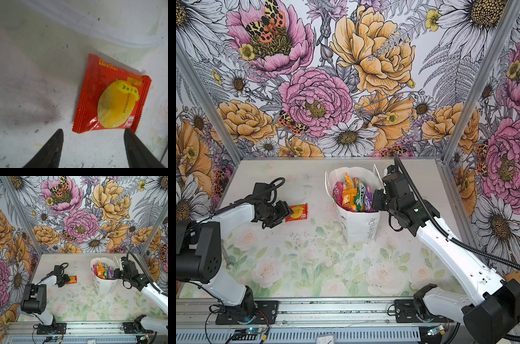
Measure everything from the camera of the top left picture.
**How far must the end effector travel sideways and vertically to aim directly at the red packet @ (91, 90) in mm? A rough figure will do.**
Left by 2 mm; up by 32 mm.

**Does the TCP fall short of the red packet @ (91, 90) after 61 mm along its heading? Reply YES or NO.**
NO.

